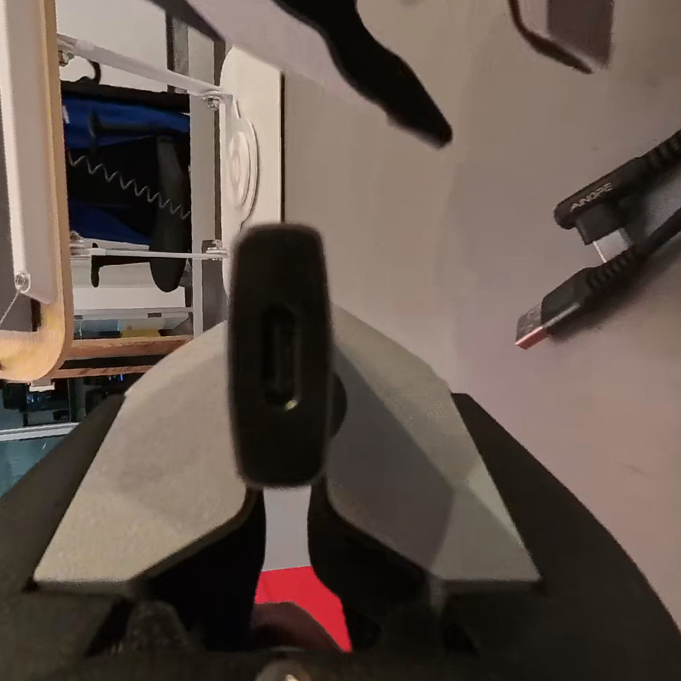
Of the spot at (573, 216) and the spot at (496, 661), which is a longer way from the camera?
the spot at (573, 216)
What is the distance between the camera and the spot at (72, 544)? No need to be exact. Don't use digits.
six centimetres
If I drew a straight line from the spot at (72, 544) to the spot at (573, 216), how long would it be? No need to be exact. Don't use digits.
fourteen centimetres
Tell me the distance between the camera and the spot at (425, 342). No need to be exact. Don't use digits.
twenty-two centimetres
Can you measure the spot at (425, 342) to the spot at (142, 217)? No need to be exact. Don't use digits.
two hundred eleven centimetres
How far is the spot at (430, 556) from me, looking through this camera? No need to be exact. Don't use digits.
seven centimetres
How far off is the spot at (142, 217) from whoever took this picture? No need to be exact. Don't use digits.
two hundred six centimetres
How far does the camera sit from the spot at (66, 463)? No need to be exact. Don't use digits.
seven centimetres
